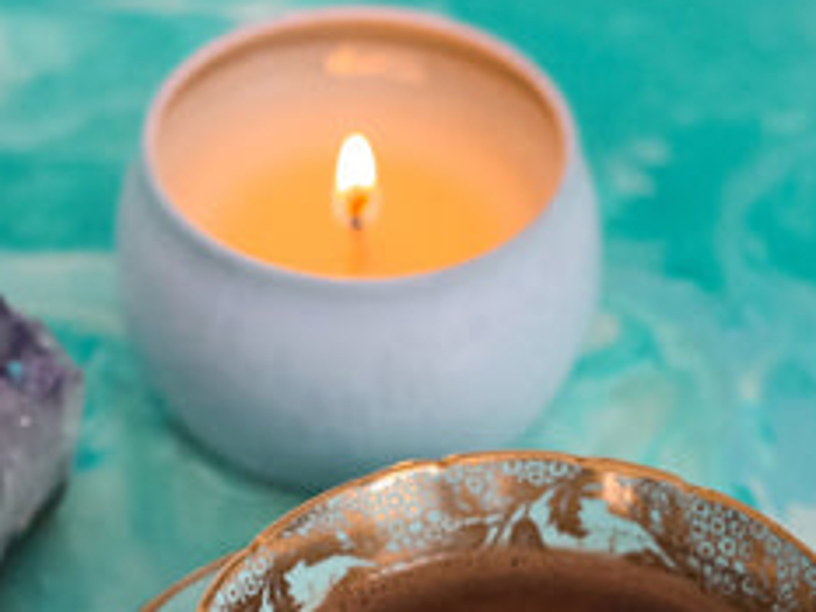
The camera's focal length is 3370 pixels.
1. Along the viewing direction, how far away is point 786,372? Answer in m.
0.542
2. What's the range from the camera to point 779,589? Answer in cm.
45.1
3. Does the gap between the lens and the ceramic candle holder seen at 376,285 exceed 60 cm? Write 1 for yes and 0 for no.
0
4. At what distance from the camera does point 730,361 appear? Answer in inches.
21.4
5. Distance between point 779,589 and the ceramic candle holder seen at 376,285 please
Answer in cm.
7.6
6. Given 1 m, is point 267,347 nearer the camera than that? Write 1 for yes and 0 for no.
1
